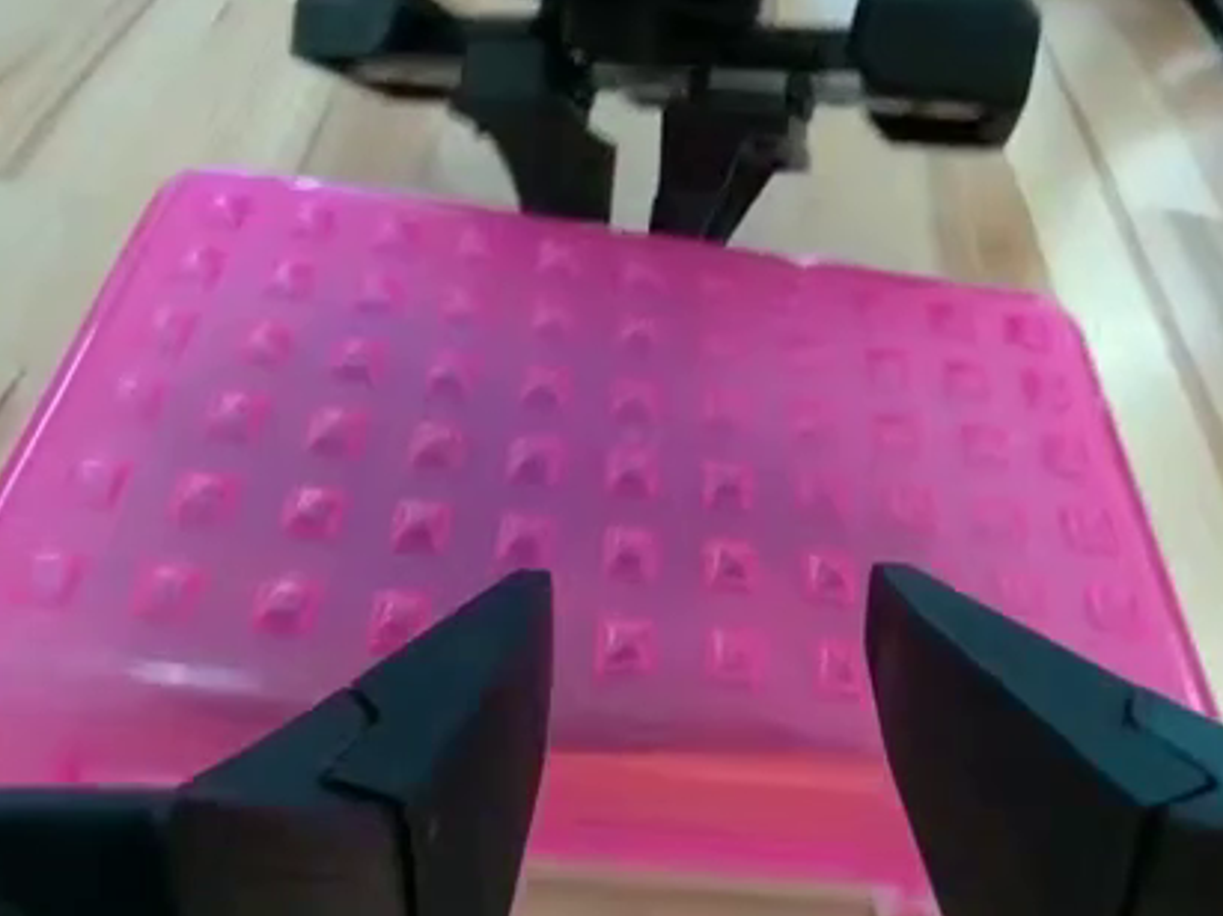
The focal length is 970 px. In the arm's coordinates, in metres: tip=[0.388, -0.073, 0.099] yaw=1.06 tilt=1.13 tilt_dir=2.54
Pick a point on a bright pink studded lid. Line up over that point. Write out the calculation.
Bright pink studded lid: at (400, 394)
Where the gripper would land: (648, 777)
Error right in the picture ≈ -0.045 m
Error up in the picture ≈ 0.063 m
Picture right, in the arm's axes = (cos(yaw), sin(yaw)) = (cos(1.06), sin(1.06)) = (0.489, 0.872)
Picture up, in the arm's axes = (-sin(yaw), cos(yaw)) = (-0.872, 0.489)
Move = error right × picture right + error up × picture up = -0.045 × (0.489, 0.872) + 0.063 × (-0.872, 0.489) = (-0.077, -0.008) m
New position = tip + move = (0.388, -0.073) + (-0.077, -0.008) = (0.311, -0.081) m
Distance to move = √((-0.077)² + (-0.008)²) = 0.077 m
Lined up before the move (within 0.02 m)? 0.077 ≥ 0.02, so no
